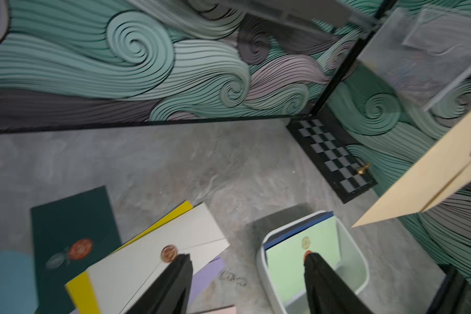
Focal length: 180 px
In top-left-origin pixel coordinates, is the y of the cream envelope near column 117, row 279 minus the y of the dark green envelope near column 76, row 219 negative or positive?
positive
Would a small move of the gripper to the camera's right take it farther from the dark green envelope near column 76, row 219?
yes
Reading the picture upward from its lower edge, which comes last, the dark green envelope near column 76, row 219 or the cream envelope near column 117, row 279?
the dark green envelope
For the dark green envelope near column 76, row 219 to come early in a sideways sweep across the picture, which side should the sweep start on, right or left?
left
